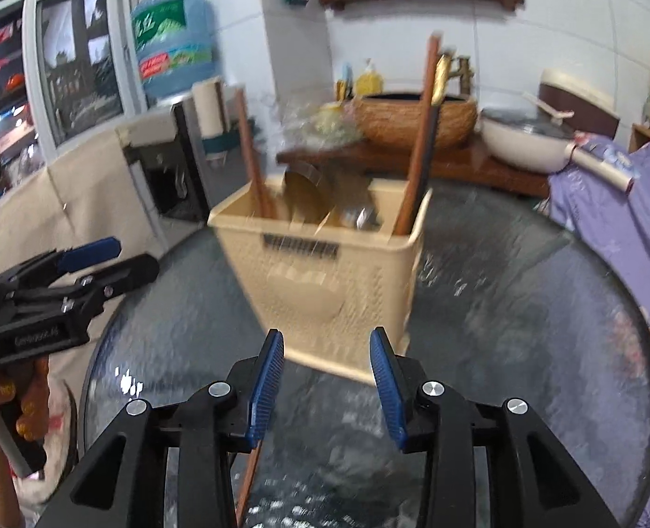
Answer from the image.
Q1. Could you estimate how far pixel (497,235) is from the camera, in inches? Leave out the unit.
A1. 15.4

Q2. Length of the straight line joining pixel (444,449) and pixel (513,133), in inches? Leave out the unit.
A2. 27.8

Q3. Say the depth of pixel (444,449). Give it in inches. Leave out the unit.
A3. 2.0

